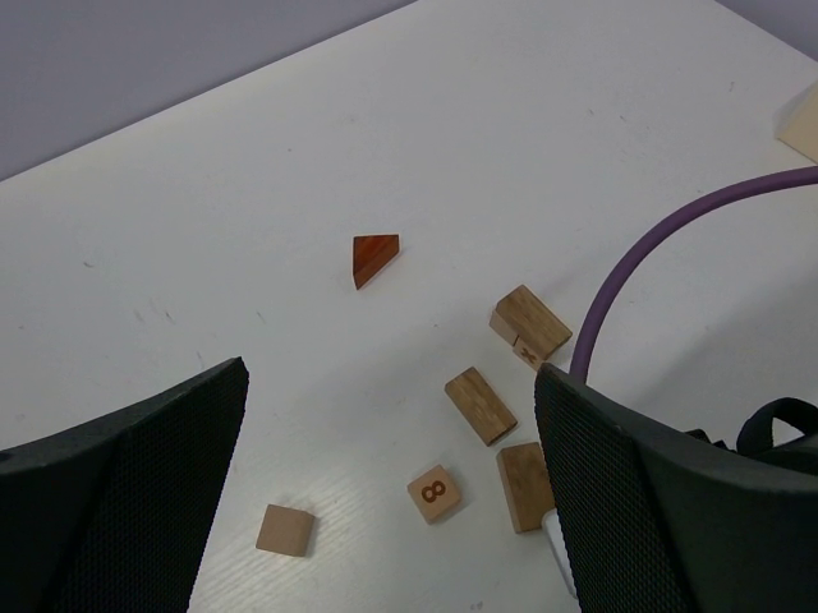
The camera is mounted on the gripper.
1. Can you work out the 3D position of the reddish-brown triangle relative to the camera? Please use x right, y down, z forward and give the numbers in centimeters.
(-3.1, -5.3, 46.1)
